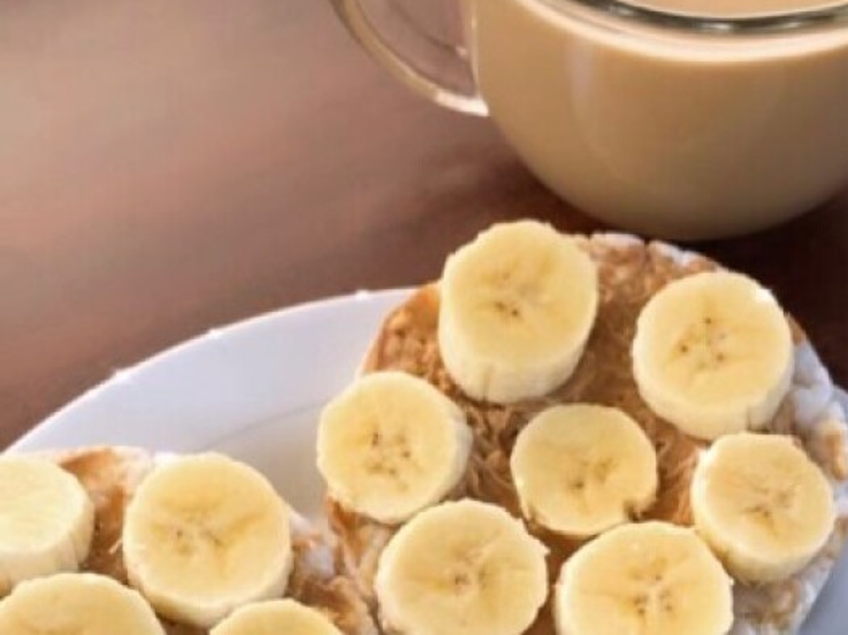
Width across the sliced banana @ (516, 312), please. (Unit: mm)
I'd estimate 26 millimeters.
Give the depth of the sliced banana @ (516, 312) relative to the camera. (Unit: mm)
Estimated at 513 millimeters.
